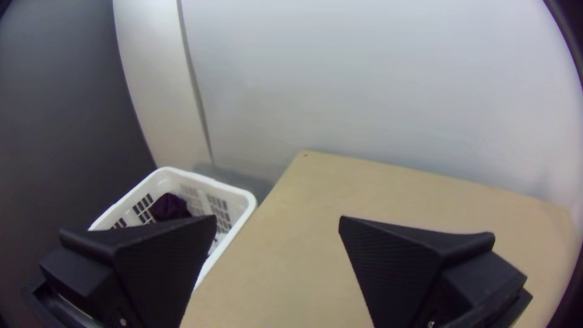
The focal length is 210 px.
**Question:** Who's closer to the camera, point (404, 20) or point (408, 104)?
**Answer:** point (404, 20)

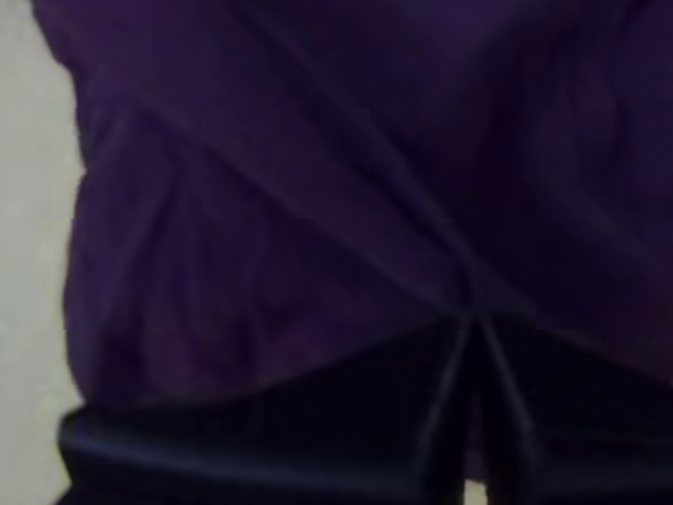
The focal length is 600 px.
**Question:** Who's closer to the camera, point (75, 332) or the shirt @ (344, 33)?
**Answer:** shirt @ (344, 33)

